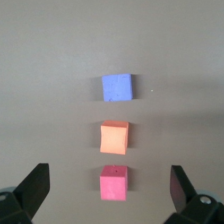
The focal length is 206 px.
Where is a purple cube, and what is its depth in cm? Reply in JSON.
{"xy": [116, 87], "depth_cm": 45.7}
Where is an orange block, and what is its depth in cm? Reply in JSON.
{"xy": [114, 137], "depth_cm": 47.5}
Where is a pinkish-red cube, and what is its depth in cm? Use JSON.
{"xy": [113, 183], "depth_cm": 48.3}
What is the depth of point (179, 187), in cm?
12.6
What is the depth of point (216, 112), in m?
0.498
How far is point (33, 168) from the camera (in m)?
0.563
